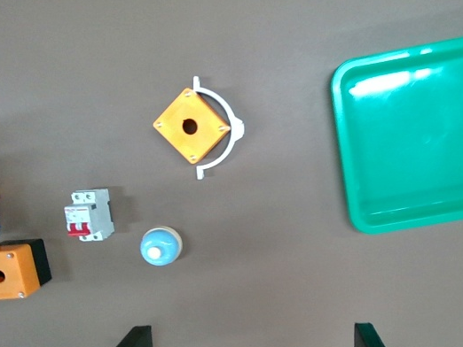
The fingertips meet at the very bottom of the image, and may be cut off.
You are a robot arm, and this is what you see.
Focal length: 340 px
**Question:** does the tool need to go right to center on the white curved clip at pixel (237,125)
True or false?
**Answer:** False.

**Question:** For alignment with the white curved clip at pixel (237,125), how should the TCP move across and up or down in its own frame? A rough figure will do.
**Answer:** Move the gripper 2 inches to the left and 5 inches up.

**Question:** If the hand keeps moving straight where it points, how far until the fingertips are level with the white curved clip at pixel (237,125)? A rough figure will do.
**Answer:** It's 15 inches.

